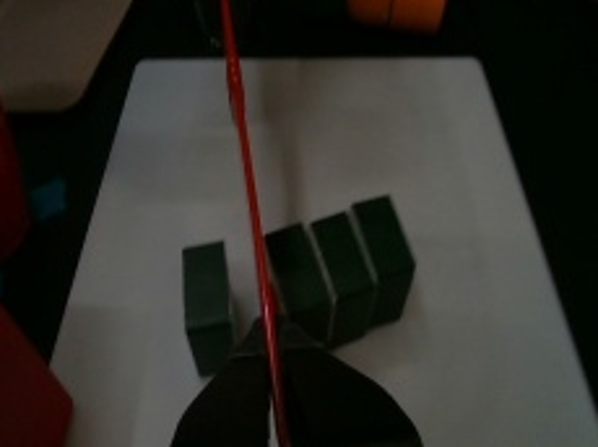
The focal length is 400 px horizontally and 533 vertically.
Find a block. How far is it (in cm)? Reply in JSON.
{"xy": [209, 310], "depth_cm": 16.5}
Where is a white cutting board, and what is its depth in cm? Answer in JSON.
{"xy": [482, 357], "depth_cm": 18.6}
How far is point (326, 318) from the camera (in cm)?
17.2
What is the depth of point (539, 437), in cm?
16.9
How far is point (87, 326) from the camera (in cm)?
20.4
